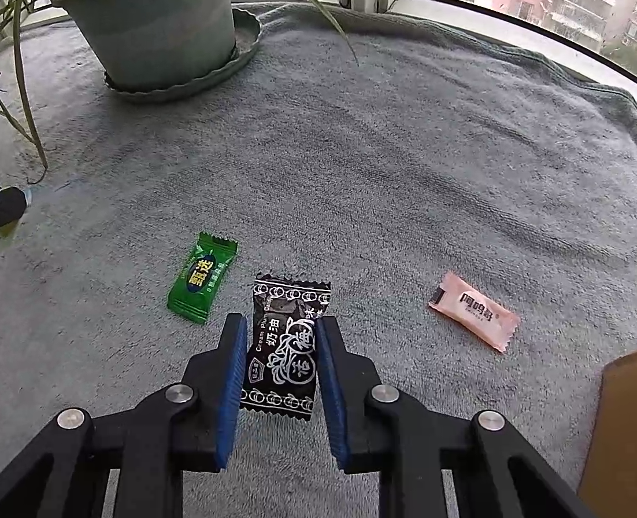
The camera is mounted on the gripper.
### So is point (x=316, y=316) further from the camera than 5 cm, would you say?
yes

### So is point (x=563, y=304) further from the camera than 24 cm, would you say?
no

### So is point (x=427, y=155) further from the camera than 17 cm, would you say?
yes

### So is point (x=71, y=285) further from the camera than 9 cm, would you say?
yes

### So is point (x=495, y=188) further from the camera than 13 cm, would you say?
yes

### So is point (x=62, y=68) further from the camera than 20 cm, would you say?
yes

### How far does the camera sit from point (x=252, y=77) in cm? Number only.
25.9

